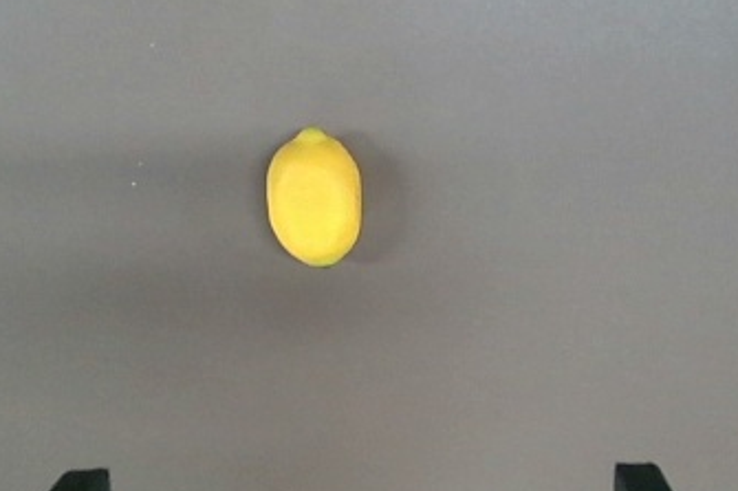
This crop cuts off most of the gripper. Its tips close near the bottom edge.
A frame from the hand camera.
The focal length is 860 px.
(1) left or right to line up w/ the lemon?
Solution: My answer: left.
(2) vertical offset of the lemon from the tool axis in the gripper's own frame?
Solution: 1.3 centimeters up in the wrist view.
